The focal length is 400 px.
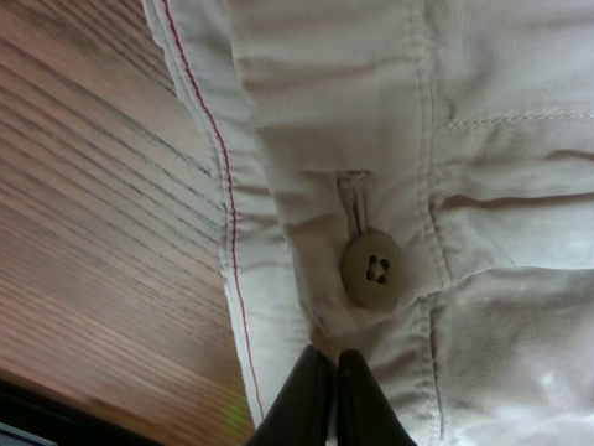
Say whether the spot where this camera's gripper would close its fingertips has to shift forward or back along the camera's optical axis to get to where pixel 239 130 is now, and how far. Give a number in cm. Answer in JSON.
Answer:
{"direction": "forward", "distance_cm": 3.2}

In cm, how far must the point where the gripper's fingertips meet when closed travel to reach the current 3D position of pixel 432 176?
7.3

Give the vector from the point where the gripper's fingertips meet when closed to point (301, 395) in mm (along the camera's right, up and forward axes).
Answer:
(-7, 5, -26)

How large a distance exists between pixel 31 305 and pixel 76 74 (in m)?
0.120

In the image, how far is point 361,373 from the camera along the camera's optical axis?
76mm

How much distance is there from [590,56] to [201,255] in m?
0.151

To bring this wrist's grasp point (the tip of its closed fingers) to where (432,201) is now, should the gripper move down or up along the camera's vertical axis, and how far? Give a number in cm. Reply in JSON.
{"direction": "up", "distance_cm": 4.2}

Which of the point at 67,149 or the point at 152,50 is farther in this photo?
the point at 67,149

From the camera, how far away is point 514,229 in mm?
137

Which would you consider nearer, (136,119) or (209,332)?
(136,119)

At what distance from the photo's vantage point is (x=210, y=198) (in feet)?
0.493

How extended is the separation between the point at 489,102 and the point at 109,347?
0.667ft

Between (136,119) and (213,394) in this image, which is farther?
(213,394)

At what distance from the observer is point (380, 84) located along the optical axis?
4.65 inches

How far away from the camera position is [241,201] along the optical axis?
14.1 centimetres

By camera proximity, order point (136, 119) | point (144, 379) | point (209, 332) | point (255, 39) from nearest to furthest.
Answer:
point (255, 39) < point (136, 119) < point (209, 332) < point (144, 379)

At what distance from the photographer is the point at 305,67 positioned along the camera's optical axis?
0.376 ft

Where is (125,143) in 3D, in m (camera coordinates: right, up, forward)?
(-0.058, 0.027, 0.142)

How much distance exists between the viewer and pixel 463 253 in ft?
0.461

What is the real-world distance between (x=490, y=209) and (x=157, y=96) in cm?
11.7

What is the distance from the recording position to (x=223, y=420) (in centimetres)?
23.7

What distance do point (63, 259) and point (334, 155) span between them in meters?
0.126

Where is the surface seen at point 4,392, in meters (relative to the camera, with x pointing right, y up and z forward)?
(-0.158, -0.092, 0.233)

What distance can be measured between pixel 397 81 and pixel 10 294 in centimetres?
19.2

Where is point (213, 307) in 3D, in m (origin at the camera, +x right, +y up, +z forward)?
(-0.037, -0.038, 0.183)

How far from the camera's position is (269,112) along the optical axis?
12.0cm

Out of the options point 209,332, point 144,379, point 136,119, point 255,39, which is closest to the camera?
point 255,39
